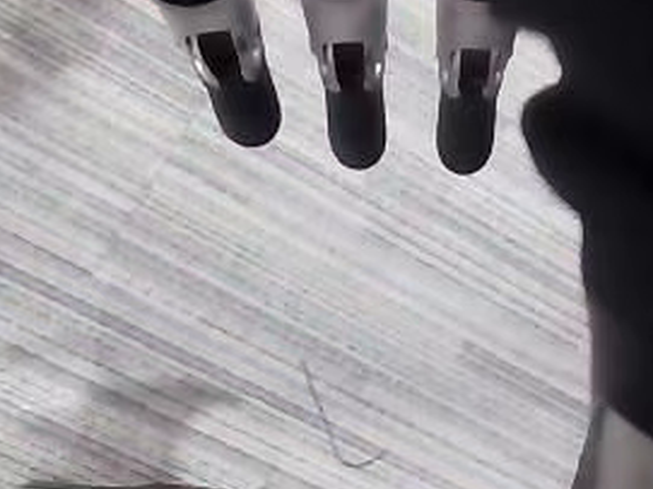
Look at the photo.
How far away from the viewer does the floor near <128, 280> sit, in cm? It's roughly 60.2 cm from the lens.
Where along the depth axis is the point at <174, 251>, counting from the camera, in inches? That's 24.4 in.
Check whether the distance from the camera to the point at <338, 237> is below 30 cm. no
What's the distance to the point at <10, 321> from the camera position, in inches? The depth is 22.5 in.
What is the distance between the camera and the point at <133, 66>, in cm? 67.5 cm from the camera.
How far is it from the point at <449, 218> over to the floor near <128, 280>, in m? Best guess: 0.289 m.
